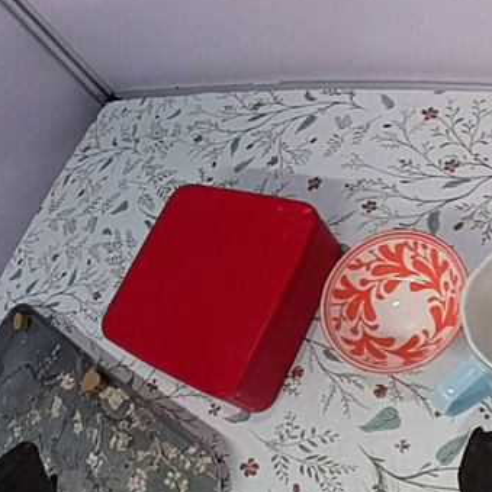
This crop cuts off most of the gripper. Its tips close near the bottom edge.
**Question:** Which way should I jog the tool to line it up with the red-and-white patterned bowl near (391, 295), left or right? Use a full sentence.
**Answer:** From the hand's current position, the red-and-white patterned bowl near (391, 295) is to the right.

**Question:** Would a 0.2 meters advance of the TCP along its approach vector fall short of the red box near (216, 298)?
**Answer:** yes

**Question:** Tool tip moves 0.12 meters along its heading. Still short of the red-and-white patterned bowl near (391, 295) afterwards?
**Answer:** yes

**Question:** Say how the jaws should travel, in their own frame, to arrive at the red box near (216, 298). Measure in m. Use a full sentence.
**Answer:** The fingertips will meet the red box near (216, 298) after a gripper-frame move of 0.029 meters left, 0.152 meters down and 0.290 meters forward.

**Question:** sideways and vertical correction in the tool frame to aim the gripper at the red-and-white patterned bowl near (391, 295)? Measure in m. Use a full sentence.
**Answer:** In the gripper frame, pointing the fingers straight at the red-and-white patterned bowl near (391, 295) calls for a shift of 0.115 meters right and 0.137 meters down.

